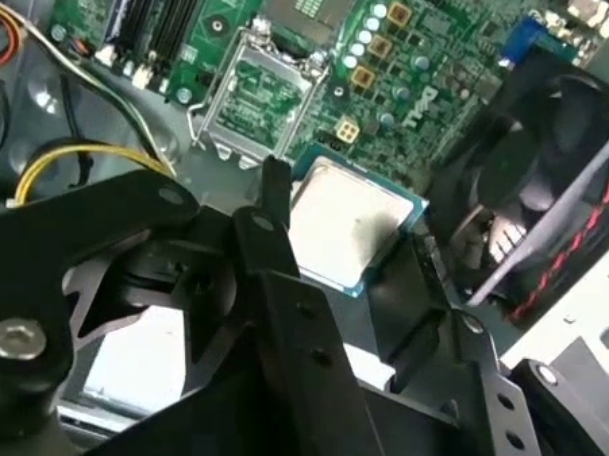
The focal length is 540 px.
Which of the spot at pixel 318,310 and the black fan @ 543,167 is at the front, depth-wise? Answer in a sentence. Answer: Of the spot at pixel 318,310 and the black fan @ 543,167, the one in front from the camera's view is the spot at pixel 318,310.
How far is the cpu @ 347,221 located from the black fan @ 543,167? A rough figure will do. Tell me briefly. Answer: Straight-line distance, the cpu @ 347,221 to the black fan @ 543,167: 0.11 m.
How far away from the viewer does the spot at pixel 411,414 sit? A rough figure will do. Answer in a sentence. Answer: The z-distance from the camera to the spot at pixel 411,414 is 0.09 m.
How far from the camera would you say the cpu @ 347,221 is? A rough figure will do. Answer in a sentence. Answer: The cpu @ 347,221 has a depth from the camera of 0.15 m.
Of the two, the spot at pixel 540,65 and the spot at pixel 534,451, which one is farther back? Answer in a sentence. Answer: Between the spot at pixel 540,65 and the spot at pixel 534,451, the object deeper in the scene is the spot at pixel 540,65.
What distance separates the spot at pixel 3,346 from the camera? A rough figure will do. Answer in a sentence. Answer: From where the picture was taken, the spot at pixel 3,346 is about 0.06 m away.
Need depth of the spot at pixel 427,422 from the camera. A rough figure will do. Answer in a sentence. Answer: The z-distance from the camera to the spot at pixel 427,422 is 0.09 m.
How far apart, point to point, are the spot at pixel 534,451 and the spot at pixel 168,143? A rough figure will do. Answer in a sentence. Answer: The estimated distance from the spot at pixel 168,143 to the spot at pixel 534,451 is 0.29 m.
